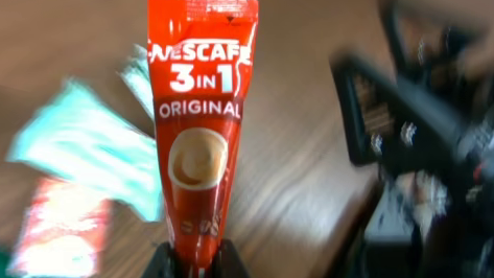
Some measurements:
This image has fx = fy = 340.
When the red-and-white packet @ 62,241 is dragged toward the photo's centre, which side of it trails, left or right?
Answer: left
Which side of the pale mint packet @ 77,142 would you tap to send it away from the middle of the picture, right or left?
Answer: right
